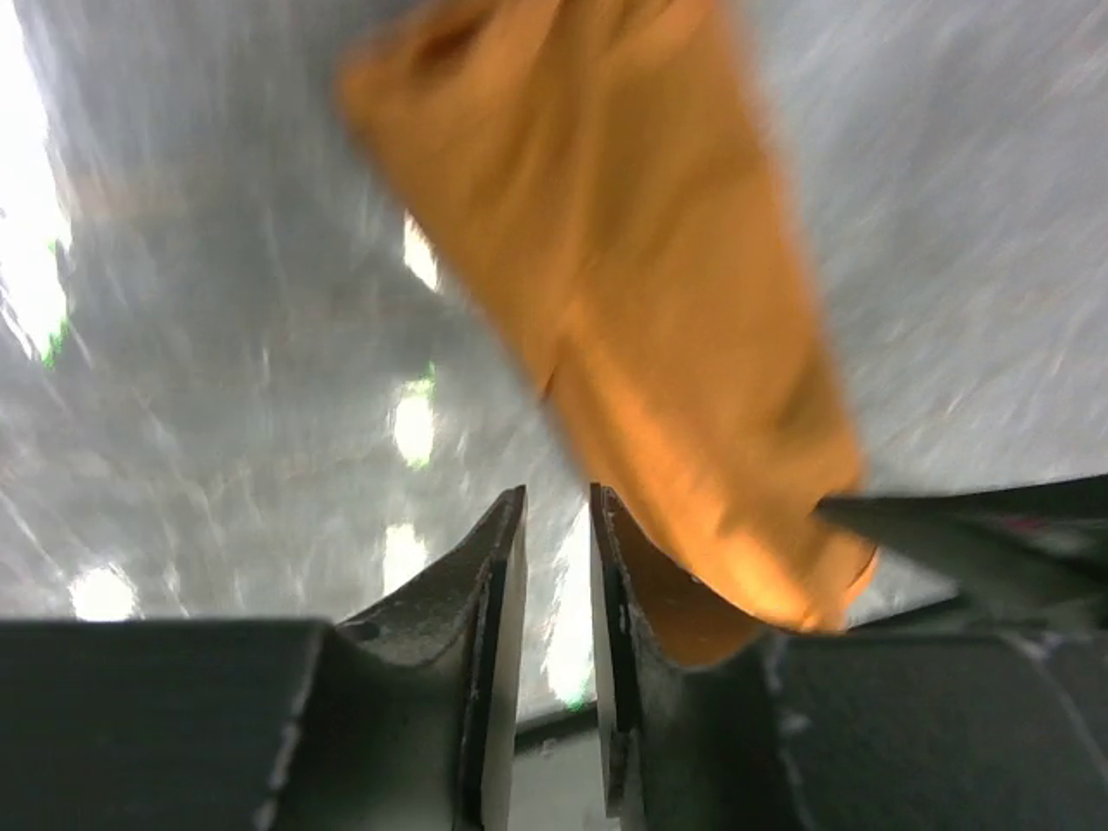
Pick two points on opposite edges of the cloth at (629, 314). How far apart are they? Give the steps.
Actual size ≈ 8.4 cm
Edge pixels: (533, 382), (783, 208)
Apparent size = √((783 - 533)² + (382 - 208)²) = 305 px
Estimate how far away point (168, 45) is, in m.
0.113
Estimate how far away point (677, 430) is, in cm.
19.6
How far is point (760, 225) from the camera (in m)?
0.185
